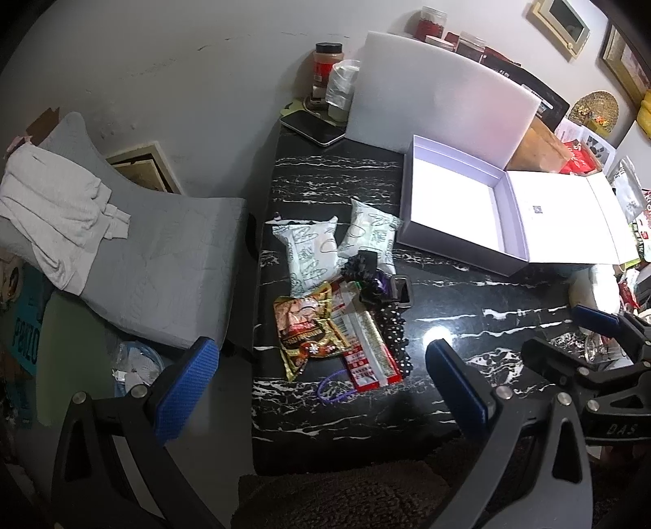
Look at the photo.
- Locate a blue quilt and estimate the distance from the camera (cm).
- not in view
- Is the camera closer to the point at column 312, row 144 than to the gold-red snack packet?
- no
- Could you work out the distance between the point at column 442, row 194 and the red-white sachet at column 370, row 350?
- 35.2 cm
